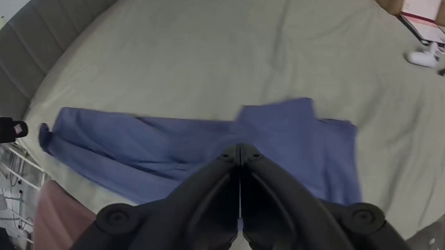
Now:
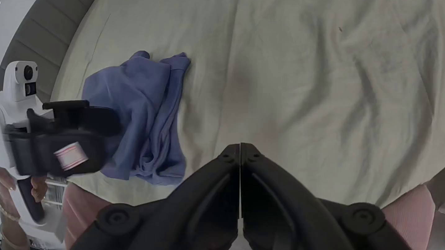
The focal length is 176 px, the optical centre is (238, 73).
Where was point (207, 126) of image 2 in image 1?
hidden
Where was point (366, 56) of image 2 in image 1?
[351, 163]
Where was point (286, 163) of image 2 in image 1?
hidden
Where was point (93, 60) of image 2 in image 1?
[106, 73]
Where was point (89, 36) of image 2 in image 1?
[104, 41]
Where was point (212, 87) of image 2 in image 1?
hidden
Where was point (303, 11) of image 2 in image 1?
[316, 116]
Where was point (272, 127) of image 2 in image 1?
hidden
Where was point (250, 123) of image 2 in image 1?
hidden
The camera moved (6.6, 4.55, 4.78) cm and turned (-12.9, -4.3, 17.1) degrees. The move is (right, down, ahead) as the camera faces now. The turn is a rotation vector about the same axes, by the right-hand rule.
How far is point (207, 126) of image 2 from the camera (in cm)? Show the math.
Match in image 1: hidden, so can't triangulate
Depth by eye ≈ 18.5 cm
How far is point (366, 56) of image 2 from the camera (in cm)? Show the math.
Match in image 1: (351, 163)
Lens distortion: too large to triangulate
Depth by eye ≈ 15.1 cm
